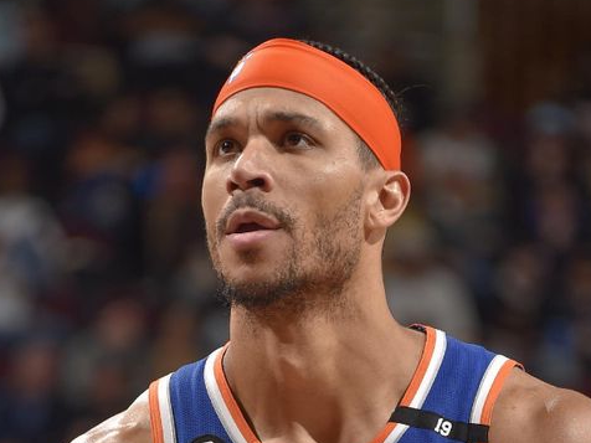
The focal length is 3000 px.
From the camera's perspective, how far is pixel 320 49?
6236 mm

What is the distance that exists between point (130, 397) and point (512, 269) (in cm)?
257

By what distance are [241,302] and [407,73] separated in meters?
13.5

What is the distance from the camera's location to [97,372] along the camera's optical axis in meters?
15.4

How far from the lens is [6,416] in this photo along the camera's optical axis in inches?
604

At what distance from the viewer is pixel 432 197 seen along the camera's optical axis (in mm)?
17587

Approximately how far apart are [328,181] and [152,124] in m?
11.6

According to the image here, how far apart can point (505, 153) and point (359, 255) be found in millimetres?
12297

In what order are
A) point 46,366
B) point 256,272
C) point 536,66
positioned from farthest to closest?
point 536,66 → point 46,366 → point 256,272

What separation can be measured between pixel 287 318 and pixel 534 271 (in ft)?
36.2

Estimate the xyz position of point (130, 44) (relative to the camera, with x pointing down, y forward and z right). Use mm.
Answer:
(-1076, 18203, -997)

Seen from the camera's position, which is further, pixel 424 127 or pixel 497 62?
pixel 497 62

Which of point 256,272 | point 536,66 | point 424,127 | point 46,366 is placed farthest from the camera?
point 536,66

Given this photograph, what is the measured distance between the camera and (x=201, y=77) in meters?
17.7

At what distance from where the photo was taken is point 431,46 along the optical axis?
69.7 feet

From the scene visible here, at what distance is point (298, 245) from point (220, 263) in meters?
0.16

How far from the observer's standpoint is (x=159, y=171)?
55.3ft

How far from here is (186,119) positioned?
17.4m

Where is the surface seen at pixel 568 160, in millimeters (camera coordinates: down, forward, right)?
(-362, 17815, 1620)

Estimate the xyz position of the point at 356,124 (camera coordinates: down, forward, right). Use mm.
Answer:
(-195, 6039, 124)

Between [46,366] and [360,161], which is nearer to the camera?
[360,161]

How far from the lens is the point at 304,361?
5909 mm

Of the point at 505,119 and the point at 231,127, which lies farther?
the point at 505,119
